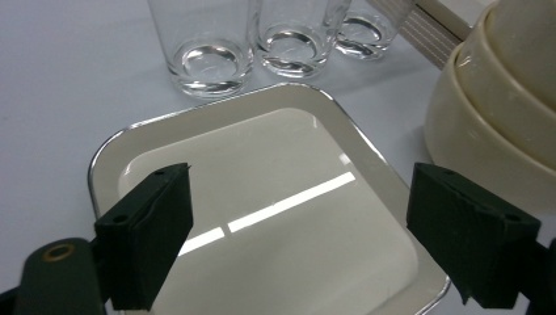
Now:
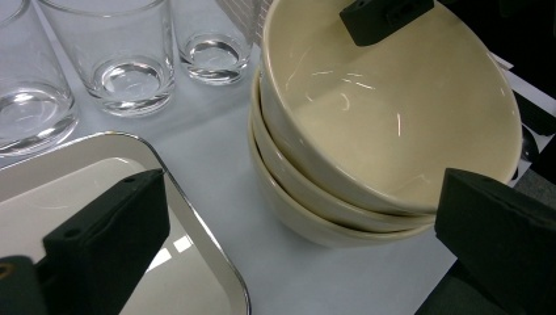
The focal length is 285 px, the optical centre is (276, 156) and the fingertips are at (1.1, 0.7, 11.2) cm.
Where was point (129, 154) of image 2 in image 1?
[304, 105]
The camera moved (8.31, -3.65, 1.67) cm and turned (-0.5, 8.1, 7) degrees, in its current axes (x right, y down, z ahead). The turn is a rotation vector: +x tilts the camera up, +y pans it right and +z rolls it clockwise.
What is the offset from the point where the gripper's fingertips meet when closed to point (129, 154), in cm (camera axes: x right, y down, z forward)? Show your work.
Same point in image 1: (304, 105)
Lens distortion: small
Without the rotation = (304, 105) rotated by (0.5, -8.1, -7) degrees = (257, 102)
Shift in x = 257 − 129 = 128 px
Pixels from centre = 257 − 276 = -19 px
Depth = (focal length × move right − pixels from centre × move ahead) ÷ shift = (285 × 8.31 − (-19) × 1.67) ÷ 128 = (2368.35 − (-31.73)) ÷ 128 = 2400.08 ÷ 128 = 18.8 cm
Right of the camera = (x − centre x) × depth ÷ focal length = (129 − 276) × 18.8 ÷ 285 = -9.7 cm
Down from the camera = (y − centre y) × depth ÷ focal length = (154 − 156) × 18.8 ÷ 285 = -0.1 cm
From the fingertips = (right, down, depth) − fingertips = (-9.7, -0.1, 18.8) − (1.1, 0.7, 11.2) = (-10.8, -0.8, 7.6) cm
Would the fingertips close on that exact spot? no
